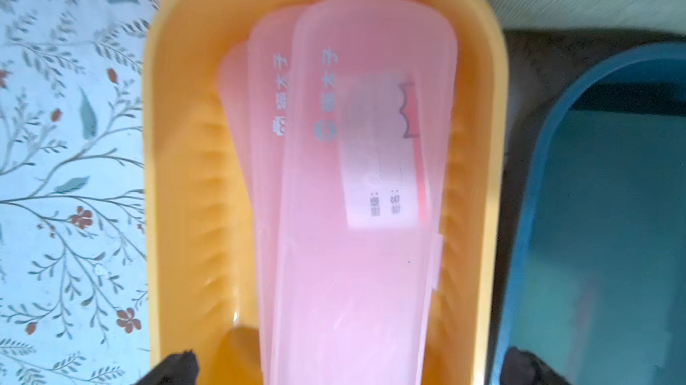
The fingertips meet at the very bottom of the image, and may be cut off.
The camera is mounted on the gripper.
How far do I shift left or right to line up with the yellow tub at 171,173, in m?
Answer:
left by 0.098 m
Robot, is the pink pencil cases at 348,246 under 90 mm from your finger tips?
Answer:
yes
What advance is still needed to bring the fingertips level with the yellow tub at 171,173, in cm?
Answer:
9.8 cm
